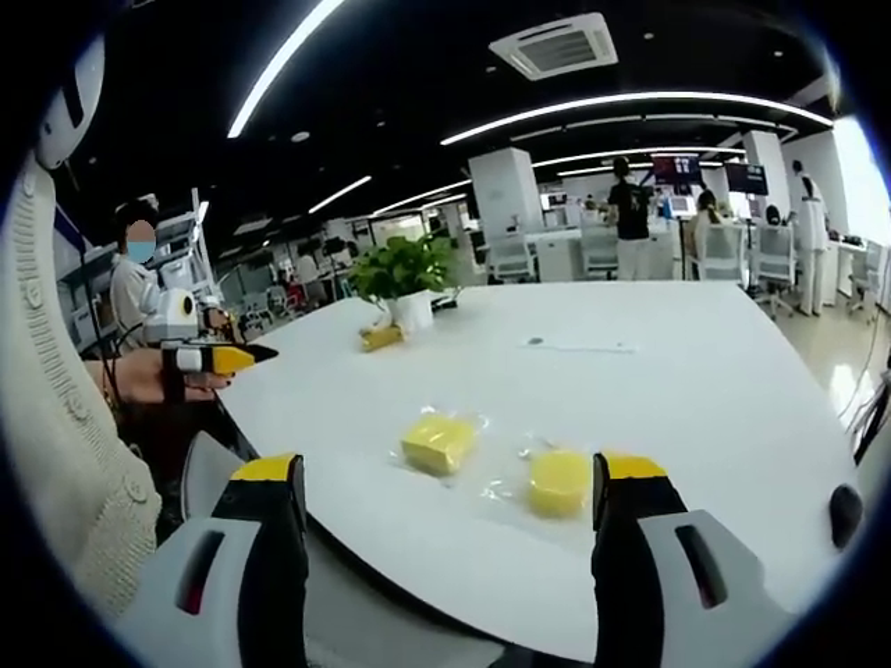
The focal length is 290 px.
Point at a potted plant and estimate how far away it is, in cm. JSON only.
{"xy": [394, 277], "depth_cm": 84.6}
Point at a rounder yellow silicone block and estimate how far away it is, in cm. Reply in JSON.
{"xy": [561, 476], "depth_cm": 27.9}
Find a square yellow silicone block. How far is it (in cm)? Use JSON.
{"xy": [437, 444], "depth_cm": 38.0}
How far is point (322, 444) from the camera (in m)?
0.486
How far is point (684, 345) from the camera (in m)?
0.492
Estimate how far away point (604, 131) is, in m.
4.231
